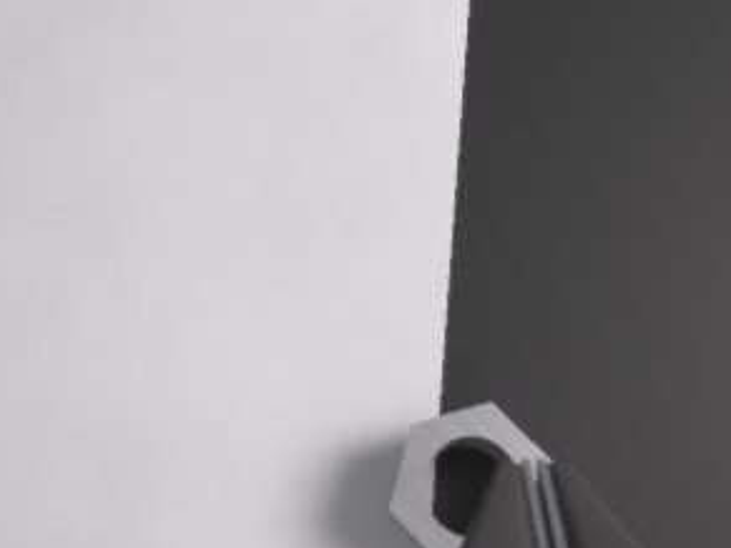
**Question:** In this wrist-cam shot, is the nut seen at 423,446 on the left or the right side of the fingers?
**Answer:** Left!

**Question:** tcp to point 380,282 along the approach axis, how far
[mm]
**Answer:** About 101mm along the axis.

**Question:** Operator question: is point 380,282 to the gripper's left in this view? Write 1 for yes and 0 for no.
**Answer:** 1

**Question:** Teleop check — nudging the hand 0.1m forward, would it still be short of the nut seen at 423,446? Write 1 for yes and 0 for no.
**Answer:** 0

